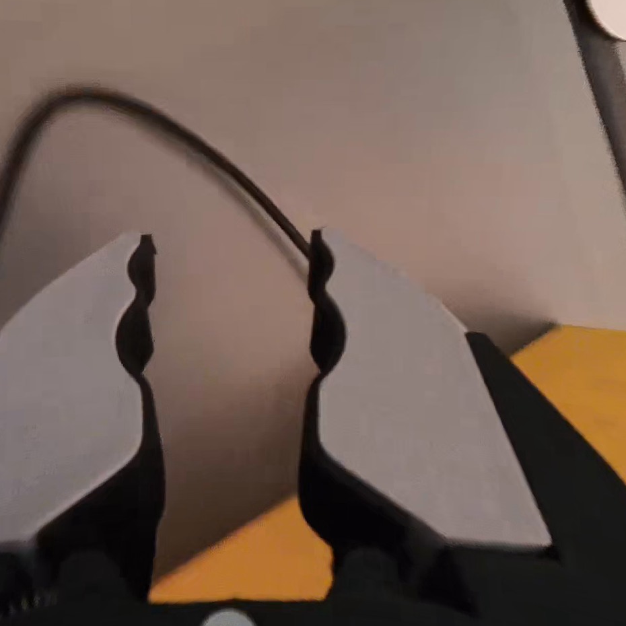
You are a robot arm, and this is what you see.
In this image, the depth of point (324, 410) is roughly 8.2 centimeters.
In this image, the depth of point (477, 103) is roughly 25.5 centimeters.
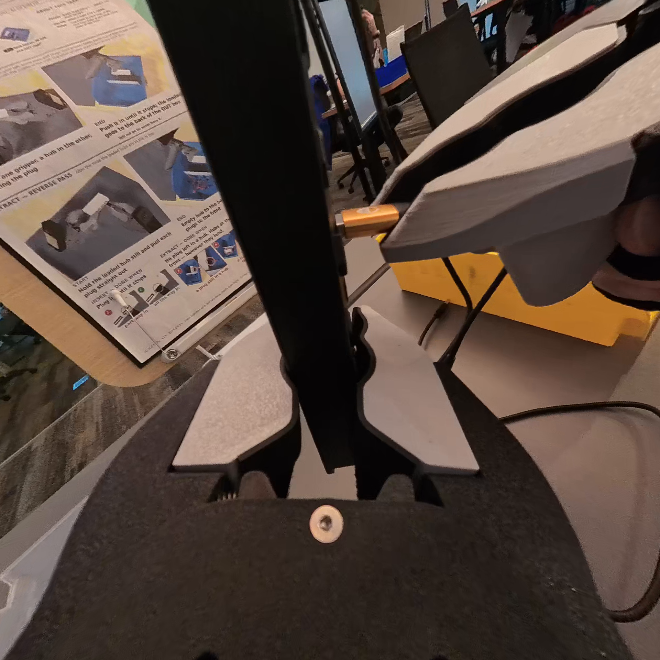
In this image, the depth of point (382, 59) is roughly 191.5 centimeters.
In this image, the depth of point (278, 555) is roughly 4.5 centimeters.
